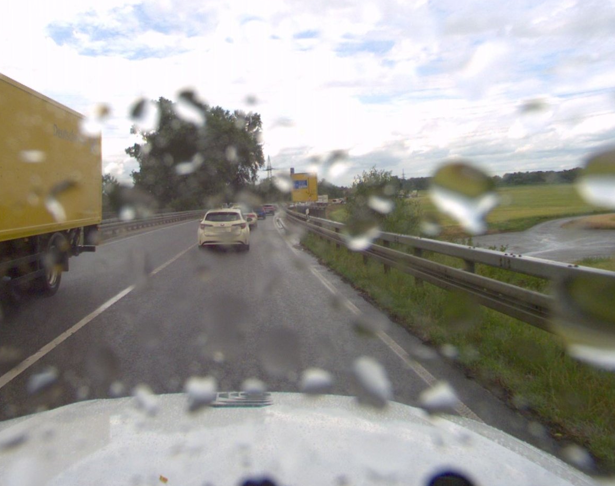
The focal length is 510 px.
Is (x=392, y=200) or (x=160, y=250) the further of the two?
(x=392, y=200)

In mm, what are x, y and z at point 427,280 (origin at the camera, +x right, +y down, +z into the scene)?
(1612, 498, 7524)

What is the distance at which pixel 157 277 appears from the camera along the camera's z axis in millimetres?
10677

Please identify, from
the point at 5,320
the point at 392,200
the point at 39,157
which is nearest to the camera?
the point at 5,320

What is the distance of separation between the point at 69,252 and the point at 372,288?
5604mm

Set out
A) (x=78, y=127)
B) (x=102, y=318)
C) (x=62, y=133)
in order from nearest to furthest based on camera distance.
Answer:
1. (x=102, y=318)
2. (x=62, y=133)
3. (x=78, y=127)

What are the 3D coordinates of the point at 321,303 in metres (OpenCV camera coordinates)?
(0.18, 0.91, 8.11)

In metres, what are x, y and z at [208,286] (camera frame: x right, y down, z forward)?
(-1.90, 0.81, 9.63)

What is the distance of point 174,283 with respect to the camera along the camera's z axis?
10.00 metres

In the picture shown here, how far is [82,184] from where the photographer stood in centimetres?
951

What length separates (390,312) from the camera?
7.54 meters

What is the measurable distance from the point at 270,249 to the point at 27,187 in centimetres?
1128

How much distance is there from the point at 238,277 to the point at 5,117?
5877 mm

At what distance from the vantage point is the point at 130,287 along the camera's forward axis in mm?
9335

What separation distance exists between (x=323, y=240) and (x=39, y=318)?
14328 millimetres

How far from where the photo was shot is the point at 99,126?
10.6 m

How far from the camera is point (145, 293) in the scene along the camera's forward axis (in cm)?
871

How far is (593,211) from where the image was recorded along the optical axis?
8439 cm

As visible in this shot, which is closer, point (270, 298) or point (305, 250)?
point (270, 298)

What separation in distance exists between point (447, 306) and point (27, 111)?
6543mm

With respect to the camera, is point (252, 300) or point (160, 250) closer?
point (252, 300)

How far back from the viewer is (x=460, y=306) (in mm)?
7185

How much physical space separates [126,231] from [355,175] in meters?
14.5
